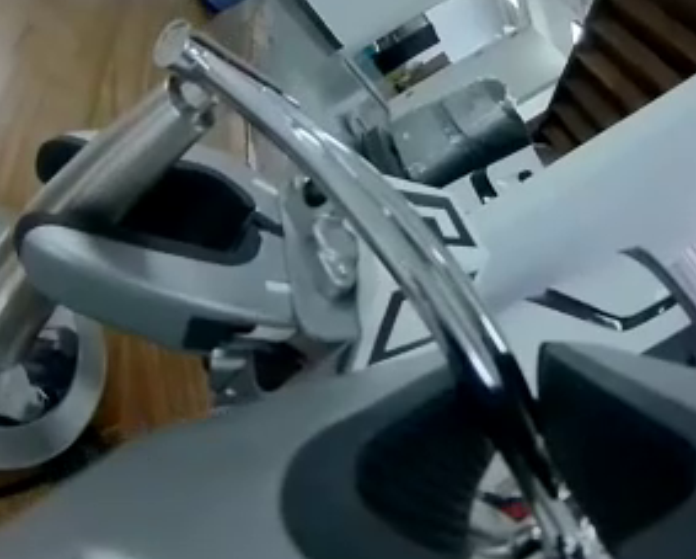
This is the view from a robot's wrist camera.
- From the camera, how far is pixel [579, 240] in cm? No need to be exact. Spell it out.
- One hundred centimetres.
- Work out how far pixel [438, 16] is from the camera's viewpoint. Report lengths in cm. No need to be exact. Spell it out.
- Two hundred eighty-four centimetres.
- Pixel [665, 134] — depth in cm? No need to be exact. Spell it out.
- Seventy-one centimetres.
